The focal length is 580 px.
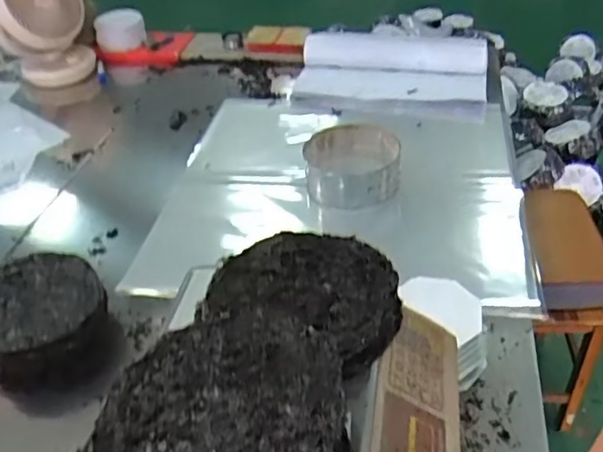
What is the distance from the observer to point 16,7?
1.687 metres

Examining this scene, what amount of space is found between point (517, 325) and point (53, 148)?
1155mm

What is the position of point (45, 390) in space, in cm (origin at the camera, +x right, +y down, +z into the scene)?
(-40.4, 26.1, 95.9)

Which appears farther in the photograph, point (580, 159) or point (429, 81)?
point (580, 159)

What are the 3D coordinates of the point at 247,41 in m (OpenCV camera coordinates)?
(-0.155, -0.543, 1.746)

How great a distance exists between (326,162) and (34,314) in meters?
0.650

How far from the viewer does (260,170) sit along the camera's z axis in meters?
1.328

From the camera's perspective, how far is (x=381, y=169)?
1.157 m

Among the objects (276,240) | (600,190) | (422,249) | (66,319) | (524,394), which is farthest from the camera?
(600,190)

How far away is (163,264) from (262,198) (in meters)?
0.244

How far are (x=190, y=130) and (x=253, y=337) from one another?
3.577ft

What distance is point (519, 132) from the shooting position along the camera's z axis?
202.4 centimetres

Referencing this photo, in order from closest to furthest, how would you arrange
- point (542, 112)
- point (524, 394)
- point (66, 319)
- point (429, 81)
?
point (524, 394) → point (66, 319) → point (429, 81) → point (542, 112)

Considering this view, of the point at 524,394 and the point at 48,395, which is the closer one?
the point at 524,394

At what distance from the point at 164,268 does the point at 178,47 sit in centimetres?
84.0

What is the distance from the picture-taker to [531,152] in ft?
6.490

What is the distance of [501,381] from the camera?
2.788 ft

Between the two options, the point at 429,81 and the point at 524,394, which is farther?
the point at 429,81

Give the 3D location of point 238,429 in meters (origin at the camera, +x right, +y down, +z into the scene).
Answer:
(-0.048, 0.160, 0.457)

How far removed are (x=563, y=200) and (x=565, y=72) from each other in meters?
1.281

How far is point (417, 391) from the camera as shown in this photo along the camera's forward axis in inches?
23.69

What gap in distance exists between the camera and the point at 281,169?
133.9 centimetres

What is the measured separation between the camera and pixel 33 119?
1.550 meters
